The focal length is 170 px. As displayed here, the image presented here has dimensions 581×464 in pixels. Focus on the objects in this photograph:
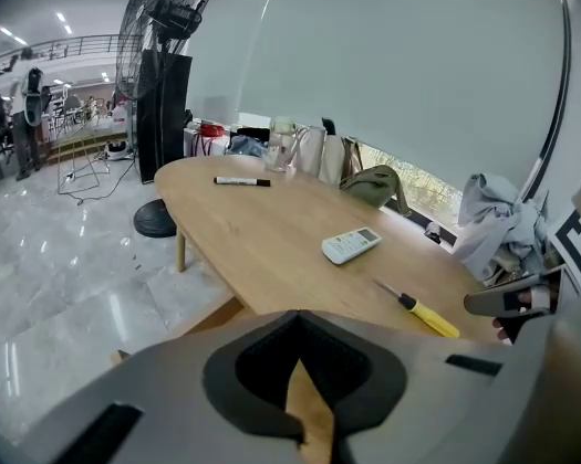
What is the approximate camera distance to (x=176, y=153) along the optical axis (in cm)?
125.4

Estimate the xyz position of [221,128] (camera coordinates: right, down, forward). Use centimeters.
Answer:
(-60.2, -89.9, 126.1)

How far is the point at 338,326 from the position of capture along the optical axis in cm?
8.6

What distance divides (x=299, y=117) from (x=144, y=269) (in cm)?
108.7

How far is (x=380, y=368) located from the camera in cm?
4.8

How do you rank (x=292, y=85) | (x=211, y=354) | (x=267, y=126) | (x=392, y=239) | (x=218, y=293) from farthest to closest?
(x=267, y=126), (x=292, y=85), (x=218, y=293), (x=392, y=239), (x=211, y=354)

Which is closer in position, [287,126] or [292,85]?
[287,126]

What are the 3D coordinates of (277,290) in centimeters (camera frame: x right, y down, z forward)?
(-1.6, 6.9, 19.2)

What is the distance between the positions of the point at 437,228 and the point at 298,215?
68.3 centimetres

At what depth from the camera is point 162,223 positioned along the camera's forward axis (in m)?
0.795

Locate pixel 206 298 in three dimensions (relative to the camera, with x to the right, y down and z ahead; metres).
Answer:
(-0.329, 0.262, 0.592)

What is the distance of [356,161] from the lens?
27.94 inches

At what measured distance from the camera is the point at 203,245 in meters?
0.220

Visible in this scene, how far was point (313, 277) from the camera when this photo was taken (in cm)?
21.9

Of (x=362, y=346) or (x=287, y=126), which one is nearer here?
(x=362, y=346)

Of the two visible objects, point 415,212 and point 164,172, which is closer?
point 164,172

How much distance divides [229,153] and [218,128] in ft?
1.977

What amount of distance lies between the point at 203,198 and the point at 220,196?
38mm

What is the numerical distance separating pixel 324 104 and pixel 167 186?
2.660ft

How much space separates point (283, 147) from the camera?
52.7 centimetres

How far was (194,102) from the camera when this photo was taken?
1.463m

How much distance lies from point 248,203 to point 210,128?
1.311 meters

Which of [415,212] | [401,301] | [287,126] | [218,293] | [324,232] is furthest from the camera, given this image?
[415,212]
